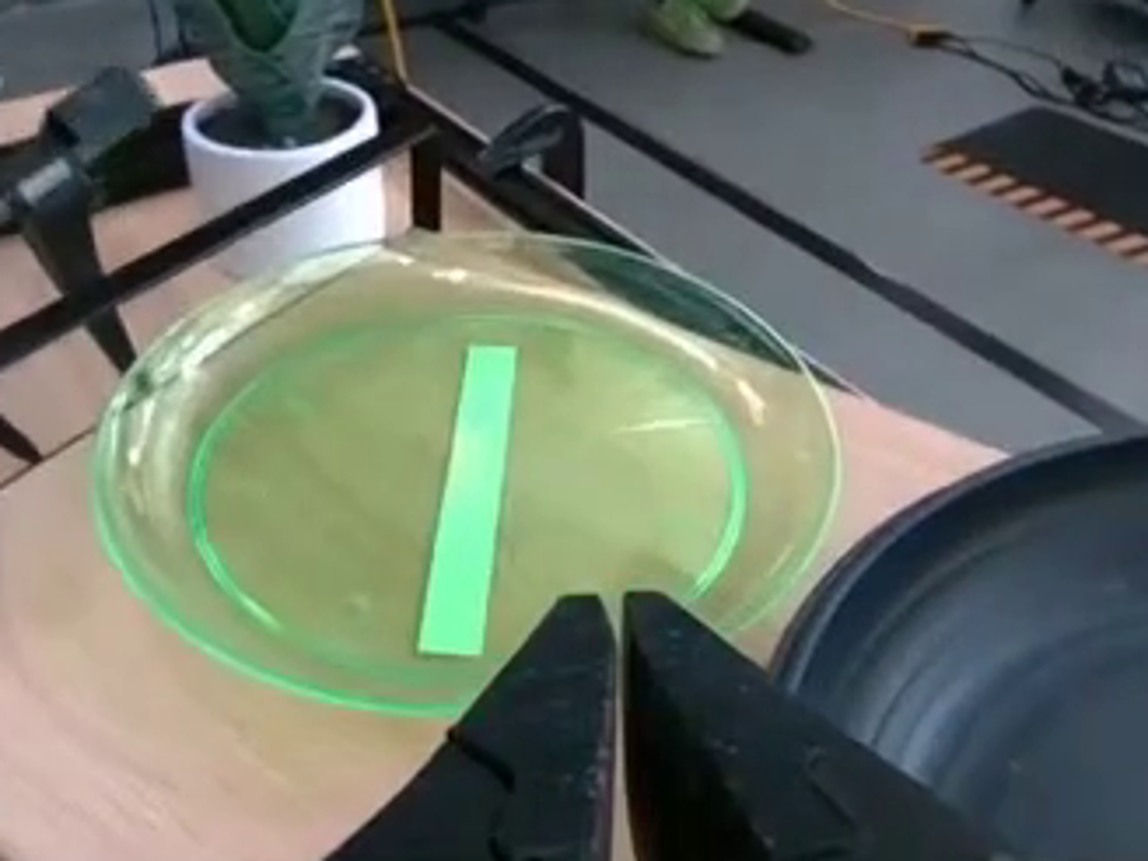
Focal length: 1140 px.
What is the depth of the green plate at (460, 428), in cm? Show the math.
Physical size: about 16.1 cm
Edges: (116, 563), (798, 364)
Size in pixels = sqrt((798 - 116)^2 + (563 - 364)^2) = 710 px
Depth = focal length * physical size / size in pixels = 1140 * 16.1 / 710 = 25.9 cm
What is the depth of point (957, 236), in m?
2.366
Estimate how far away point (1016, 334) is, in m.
2.085
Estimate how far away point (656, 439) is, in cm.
26.4
